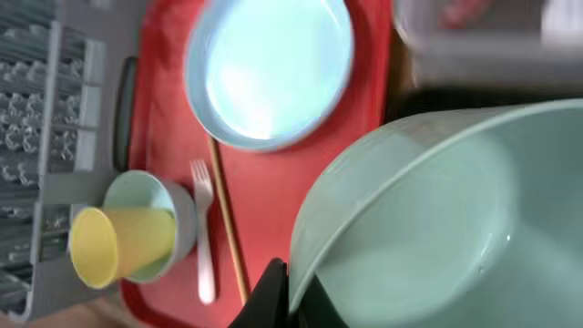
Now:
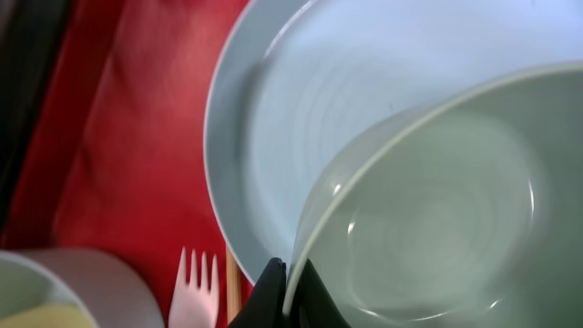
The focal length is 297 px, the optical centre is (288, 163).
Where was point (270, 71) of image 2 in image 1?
[205, 80]
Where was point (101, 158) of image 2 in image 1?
[158, 143]
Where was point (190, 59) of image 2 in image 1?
[181, 89]
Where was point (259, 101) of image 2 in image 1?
[205, 93]
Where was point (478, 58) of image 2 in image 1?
[273, 44]
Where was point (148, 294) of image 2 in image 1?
[186, 191]
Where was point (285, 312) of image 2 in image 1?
on the gripper
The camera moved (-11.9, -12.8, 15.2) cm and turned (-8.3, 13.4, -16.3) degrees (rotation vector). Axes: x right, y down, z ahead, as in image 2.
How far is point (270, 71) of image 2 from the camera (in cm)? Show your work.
Same point in image 1: (205, 80)
Lens distortion: small
Corrected for the turn = (205, 80) rotated by (8.3, -13.4, 16.3) degrees = (155, -13)
Shift in x = 155 - 270 = -115 px
Pixels from centre = 155 - 288 = -133 px
Depth = (focal length × move right - pixels from centre × move ahead) / shift = (297 × (-11.9) - (-133) × 15.2) / (-115) = (-3534.3 - (-2021.6)) / (-115) = -1512.7 / (-115) = 13.2 cm
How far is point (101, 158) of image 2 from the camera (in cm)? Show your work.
Same point in image 1: (158, 143)
Lens distortion: small
Corrected for the turn = (158, 143) rotated by (8.3, -13.4, 16.3) degrees = (79, 40)
Shift in y = 40 - 158 = -118 px
Pixels from centre = 40 - 163 = -123 px
Depth = (focal length × move down - pixels from centre × move ahead) / shift = (297 × (-12.8) - (-123) × 15.2) / (-118) = (-3801.6 - (-1869.6)) / (-118) = -1932 / (-118) = 16.4 cm
